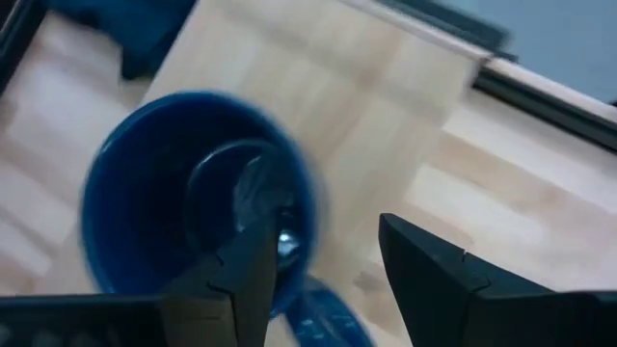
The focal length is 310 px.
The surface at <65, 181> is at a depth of 409 mm.
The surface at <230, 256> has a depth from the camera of 71 mm.
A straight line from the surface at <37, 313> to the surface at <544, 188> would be 404 mm long.
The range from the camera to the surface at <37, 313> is 33 mm.
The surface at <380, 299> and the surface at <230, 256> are 310 mm apart.
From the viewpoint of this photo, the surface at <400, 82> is 208 mm away.
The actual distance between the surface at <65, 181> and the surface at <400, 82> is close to 437 mm.
